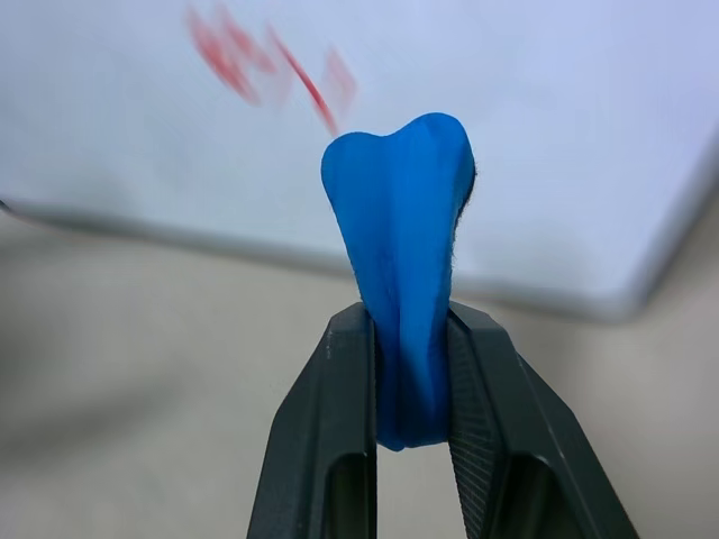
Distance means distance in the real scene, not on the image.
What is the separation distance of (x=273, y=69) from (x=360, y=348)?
11.5cm

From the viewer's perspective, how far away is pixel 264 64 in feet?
0.488

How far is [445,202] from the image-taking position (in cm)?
8.8

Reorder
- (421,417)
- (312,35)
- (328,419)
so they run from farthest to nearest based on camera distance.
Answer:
(312,35)
(421,417)
(328,419)

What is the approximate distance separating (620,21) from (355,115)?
0.268 feet

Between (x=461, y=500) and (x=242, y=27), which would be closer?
(x=461, y=500)

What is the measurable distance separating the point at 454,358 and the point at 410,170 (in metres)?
0.038

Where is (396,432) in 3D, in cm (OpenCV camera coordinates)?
(0.8, 3.1, 8.4)

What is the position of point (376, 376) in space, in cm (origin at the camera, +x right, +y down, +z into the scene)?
(0.4, 2.0, 8.2)

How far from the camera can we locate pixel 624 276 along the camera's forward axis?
0.172m

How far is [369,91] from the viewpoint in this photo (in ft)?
0.484

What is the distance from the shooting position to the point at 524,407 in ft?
0.213

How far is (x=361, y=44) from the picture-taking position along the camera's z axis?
13.9 centimetres

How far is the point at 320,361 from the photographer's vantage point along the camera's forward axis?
73 millimetres

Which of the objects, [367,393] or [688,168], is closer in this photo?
[367,393]

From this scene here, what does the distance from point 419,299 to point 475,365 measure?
1.7 cm

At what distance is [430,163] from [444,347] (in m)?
0.036

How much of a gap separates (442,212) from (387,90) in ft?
0.250

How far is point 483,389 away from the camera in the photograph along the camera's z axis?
2.67 inches

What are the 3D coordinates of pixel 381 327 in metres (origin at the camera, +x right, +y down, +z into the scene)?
(0.005, 0.011, 0.084)

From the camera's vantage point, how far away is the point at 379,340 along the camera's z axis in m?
0.083

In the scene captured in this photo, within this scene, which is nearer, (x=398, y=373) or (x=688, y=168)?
(x=398, y=373)

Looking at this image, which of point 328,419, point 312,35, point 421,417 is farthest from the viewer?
point 312,35
